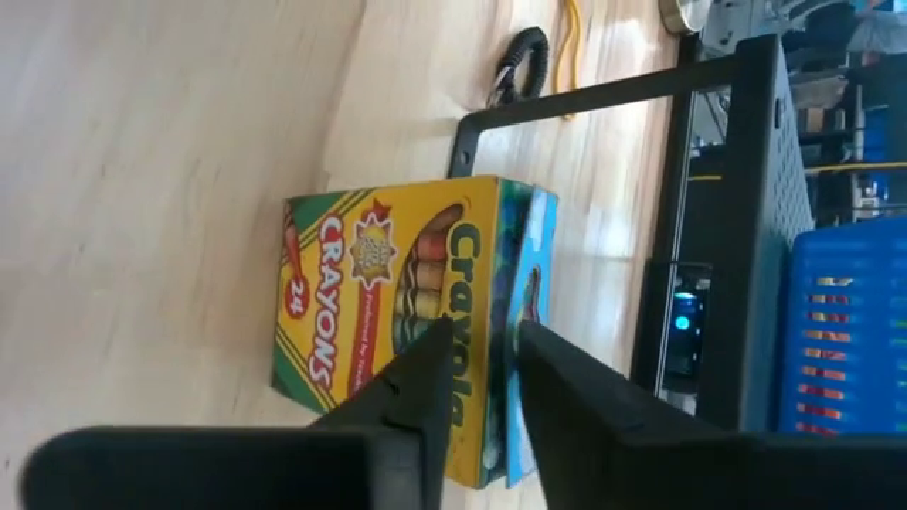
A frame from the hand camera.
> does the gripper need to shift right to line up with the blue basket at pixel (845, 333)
yes
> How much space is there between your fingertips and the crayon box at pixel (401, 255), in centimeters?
about 3.2 cm
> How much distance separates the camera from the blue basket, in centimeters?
about 16.8 cm
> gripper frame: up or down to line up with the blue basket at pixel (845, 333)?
down
